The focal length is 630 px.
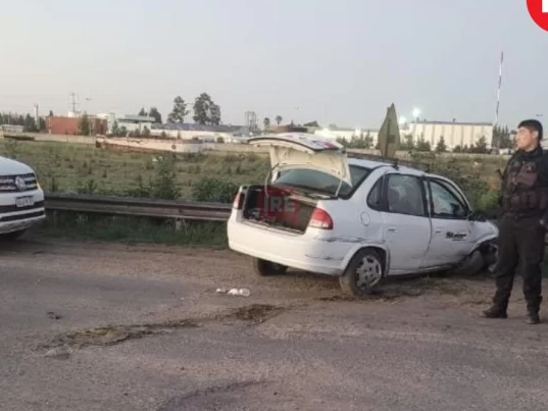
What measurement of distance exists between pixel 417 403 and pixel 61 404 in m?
2.25

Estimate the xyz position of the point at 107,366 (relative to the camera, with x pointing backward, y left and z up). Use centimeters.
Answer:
(-452, 119, -115)

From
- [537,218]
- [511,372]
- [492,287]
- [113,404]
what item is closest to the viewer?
[113,404]

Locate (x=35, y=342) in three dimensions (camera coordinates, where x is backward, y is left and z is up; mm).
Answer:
(-4984, 1883, -1078)

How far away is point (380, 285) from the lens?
7.58 m

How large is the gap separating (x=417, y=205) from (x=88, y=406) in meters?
4.81

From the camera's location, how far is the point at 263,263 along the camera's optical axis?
774cm

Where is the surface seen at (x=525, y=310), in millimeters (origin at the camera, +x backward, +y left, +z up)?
(-6634, -2647, -1108)

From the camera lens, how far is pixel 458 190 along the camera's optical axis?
814cm

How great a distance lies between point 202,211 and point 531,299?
5.57m

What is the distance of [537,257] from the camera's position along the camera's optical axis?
235 inches

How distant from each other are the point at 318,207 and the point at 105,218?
5400 millimetres

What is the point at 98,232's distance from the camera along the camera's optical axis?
10196mm

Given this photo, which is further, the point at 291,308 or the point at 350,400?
the point at 291,308

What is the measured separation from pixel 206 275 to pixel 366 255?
2.03 m

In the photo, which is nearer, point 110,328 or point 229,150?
point 110,328

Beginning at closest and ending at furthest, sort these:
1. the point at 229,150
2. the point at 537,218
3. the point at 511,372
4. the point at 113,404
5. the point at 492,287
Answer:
the point at 113,404 → the point at 511,372 → the point at 537,218 → the point at 492,287 → the point at 229,150

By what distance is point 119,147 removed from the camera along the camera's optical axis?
6340cm

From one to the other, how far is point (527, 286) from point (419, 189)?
1947 mm

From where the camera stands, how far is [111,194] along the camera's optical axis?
44.1ft

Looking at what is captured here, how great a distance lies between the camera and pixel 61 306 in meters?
6.03

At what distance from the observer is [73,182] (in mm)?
22822

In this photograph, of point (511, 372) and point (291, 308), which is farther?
point (291, 308)
